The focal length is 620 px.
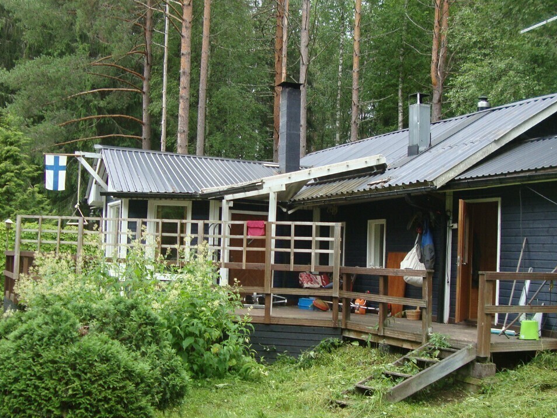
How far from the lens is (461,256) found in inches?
401

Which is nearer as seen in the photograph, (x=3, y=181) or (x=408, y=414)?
(x=408, y=414)

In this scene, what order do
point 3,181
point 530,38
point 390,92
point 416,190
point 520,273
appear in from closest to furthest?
point 520,273 < point 416,190 < point 530,38 < point 3,181 < point 390,92

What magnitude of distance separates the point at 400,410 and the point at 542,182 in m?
4.42

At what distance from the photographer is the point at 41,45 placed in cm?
2749

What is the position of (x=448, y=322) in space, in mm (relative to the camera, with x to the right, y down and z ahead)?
(2943, 1966, 10687)

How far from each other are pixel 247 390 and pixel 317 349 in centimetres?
219

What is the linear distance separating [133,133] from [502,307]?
22.7 metres

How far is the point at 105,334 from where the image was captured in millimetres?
5990

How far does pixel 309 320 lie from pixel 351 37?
20071 millimetres

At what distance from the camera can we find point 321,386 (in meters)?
8.23

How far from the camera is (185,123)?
60.2 feet

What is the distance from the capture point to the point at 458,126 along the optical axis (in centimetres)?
1305

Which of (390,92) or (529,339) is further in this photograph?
(390,92)

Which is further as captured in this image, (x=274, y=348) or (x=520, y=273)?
(x=274, y=348)

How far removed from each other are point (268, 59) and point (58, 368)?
83.6ft

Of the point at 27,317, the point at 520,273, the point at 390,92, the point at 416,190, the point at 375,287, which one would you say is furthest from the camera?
the point at 390,92

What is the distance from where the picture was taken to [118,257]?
1060cm

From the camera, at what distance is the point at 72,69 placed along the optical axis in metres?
24.0

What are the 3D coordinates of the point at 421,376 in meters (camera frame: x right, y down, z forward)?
(1.73, 2.02, 7.41)

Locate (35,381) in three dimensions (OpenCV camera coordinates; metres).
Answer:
(-2.08, 1.48, 5.27)

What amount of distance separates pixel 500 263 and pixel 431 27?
717 inches

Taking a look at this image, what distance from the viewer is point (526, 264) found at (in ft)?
31.1
